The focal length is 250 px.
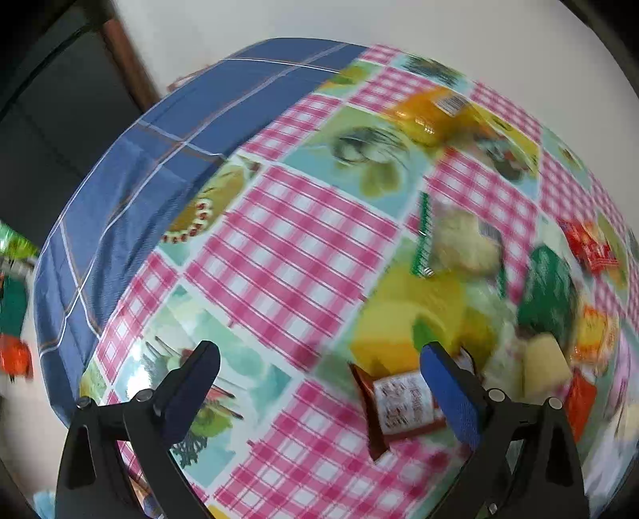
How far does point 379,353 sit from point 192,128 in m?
0.316

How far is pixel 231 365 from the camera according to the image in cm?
14.7

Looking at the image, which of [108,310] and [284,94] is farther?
[284,94]

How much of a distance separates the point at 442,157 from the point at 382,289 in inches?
5.83

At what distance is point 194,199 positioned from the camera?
0.195 metres

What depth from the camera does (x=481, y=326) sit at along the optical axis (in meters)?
0.146

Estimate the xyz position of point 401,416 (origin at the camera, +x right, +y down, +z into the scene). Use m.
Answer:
(0.045, 0.076, 0.111)

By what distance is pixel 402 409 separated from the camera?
0.112 meters

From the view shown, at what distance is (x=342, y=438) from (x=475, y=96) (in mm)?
408

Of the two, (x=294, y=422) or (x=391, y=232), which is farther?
(x=391, y=232)

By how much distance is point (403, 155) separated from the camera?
0.648 ft

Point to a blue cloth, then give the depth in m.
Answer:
[160, 140], 0.237 m

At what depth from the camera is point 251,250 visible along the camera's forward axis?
0.174 m

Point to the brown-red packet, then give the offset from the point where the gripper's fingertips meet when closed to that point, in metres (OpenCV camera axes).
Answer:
(403, 403), offset (0.046, 0.035, -0.017)

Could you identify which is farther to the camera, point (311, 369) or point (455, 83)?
point (455, 83)

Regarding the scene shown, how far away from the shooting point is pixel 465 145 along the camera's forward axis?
198mm

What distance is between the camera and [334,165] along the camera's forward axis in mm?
196

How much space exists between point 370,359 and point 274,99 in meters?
0.297

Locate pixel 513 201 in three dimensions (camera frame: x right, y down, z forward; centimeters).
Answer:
(19.1, -7.1, 17.6)
